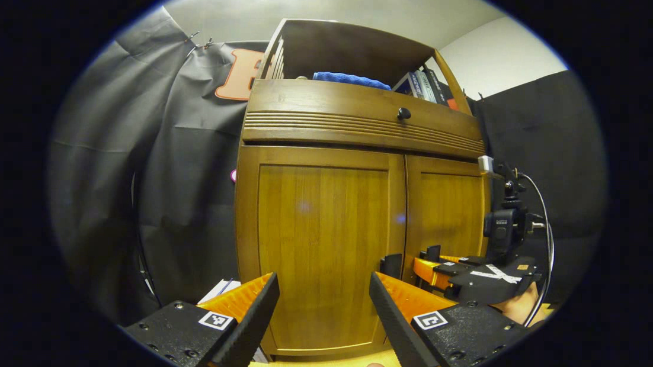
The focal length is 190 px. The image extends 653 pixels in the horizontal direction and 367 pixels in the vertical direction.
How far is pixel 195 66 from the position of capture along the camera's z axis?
49.6 cm

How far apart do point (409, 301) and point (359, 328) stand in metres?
0.288

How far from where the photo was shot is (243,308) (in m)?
0.082

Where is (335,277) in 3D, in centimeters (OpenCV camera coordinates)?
(1.4, 16.4, 26.0)

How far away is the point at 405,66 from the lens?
1.899 ft

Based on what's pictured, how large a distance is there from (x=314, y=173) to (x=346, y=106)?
147mm

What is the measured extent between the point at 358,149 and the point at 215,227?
1.716ft

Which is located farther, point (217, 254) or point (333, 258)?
point (217, 254)

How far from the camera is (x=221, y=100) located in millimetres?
559

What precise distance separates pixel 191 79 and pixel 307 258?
794 mm

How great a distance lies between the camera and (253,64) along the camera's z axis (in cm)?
61.2

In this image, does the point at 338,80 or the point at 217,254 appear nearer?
the point at 338,80

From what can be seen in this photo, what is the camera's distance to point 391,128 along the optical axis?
12.22 inches

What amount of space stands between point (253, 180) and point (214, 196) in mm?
391

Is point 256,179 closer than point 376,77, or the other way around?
point 256,179

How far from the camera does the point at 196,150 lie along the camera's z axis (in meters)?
0.491

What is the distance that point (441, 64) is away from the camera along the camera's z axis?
0.440 m

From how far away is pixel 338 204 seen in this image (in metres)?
0.275

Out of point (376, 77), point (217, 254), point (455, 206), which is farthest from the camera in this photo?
point (376, 77)

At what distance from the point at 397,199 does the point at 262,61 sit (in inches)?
16.42

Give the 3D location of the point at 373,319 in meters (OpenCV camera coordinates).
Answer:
(0.090, 0.291, 0.262)

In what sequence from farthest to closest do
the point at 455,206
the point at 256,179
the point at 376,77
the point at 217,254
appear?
the point at 376,77 > the point at 217,254 > the point at 455,206 > the point at 256,179

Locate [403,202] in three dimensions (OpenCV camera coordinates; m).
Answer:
(0.128, 0.035, 0.293)
